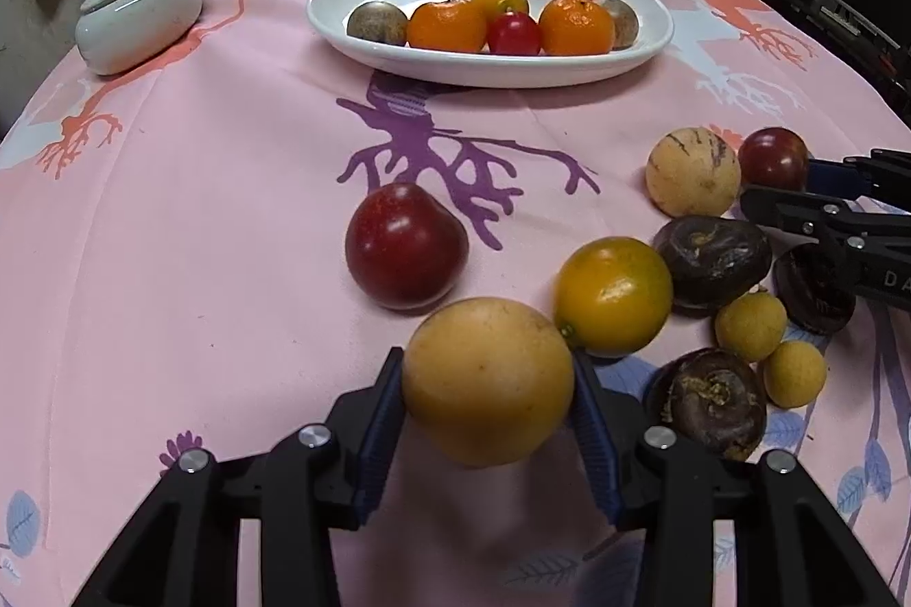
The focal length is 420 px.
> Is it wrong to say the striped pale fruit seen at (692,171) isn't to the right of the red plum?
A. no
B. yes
B
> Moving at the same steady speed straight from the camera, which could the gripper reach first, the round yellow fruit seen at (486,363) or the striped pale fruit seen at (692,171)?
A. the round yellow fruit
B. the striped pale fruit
A
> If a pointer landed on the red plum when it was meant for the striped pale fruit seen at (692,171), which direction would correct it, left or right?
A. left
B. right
B
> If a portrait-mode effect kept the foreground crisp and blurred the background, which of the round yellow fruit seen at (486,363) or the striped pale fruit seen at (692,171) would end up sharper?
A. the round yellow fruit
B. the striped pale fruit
A
